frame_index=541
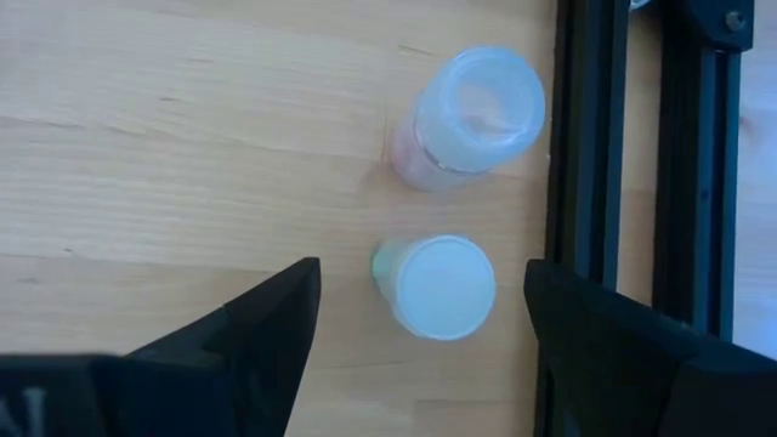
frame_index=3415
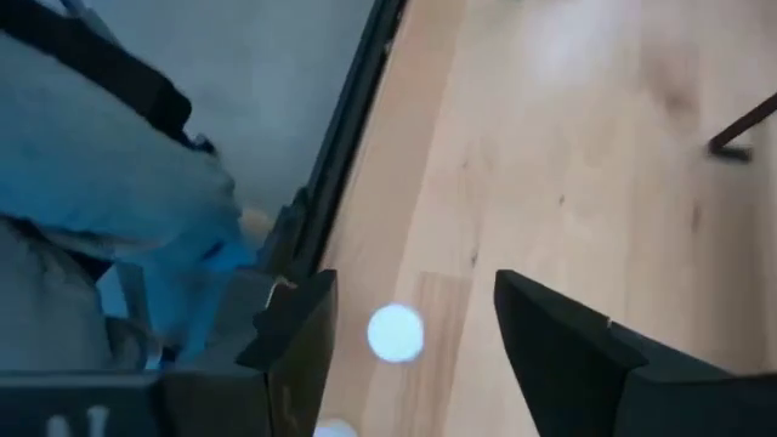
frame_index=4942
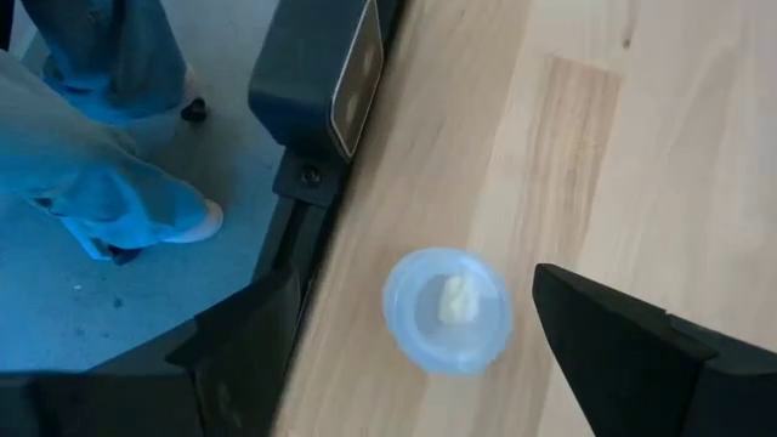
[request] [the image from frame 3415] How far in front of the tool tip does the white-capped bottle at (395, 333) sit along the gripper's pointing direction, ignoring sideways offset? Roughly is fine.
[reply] 6 cm
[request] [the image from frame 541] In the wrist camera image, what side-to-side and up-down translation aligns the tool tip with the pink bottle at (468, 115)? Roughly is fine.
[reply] 1 cm to the right, 4 cm up
